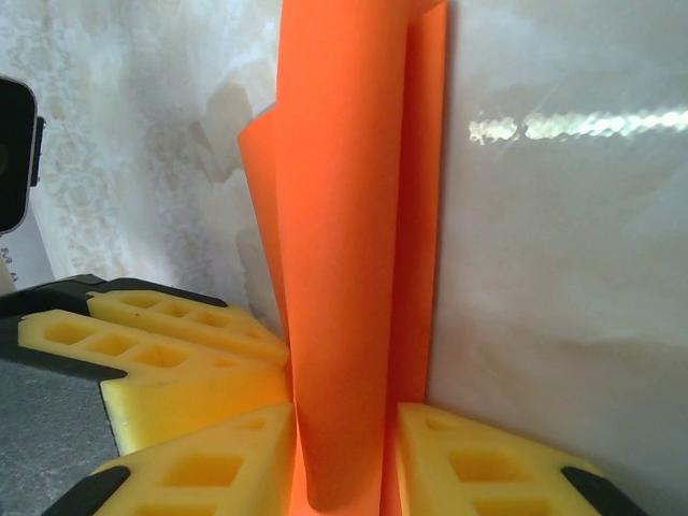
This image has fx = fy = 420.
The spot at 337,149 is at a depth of 6.5 centimeters.
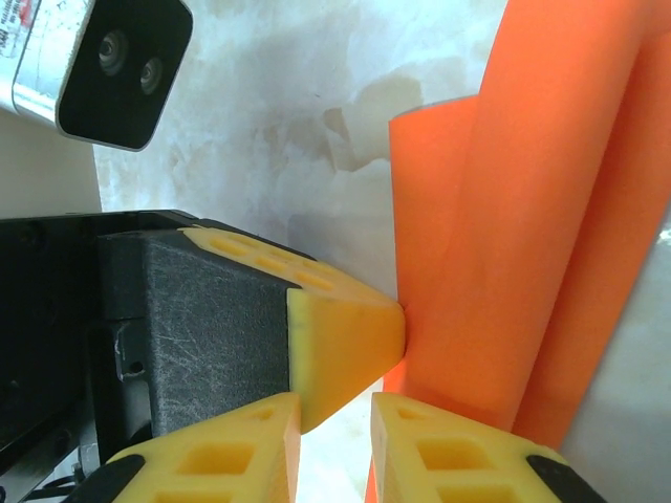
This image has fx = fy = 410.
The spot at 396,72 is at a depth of 11.4 centimeters.
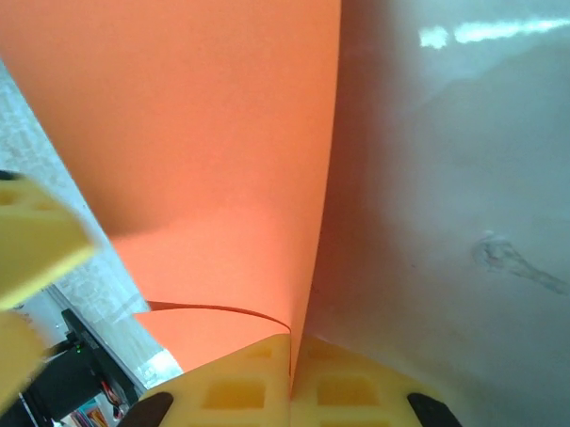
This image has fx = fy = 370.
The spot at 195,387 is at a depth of 6.6 centimeters.
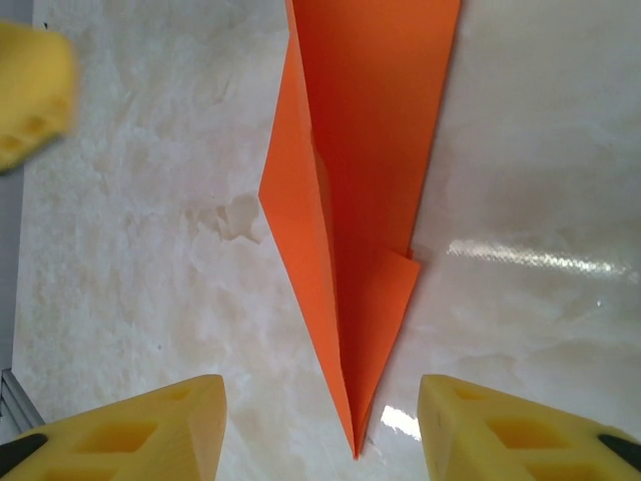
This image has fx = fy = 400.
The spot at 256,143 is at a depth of 21.6 centimeters.
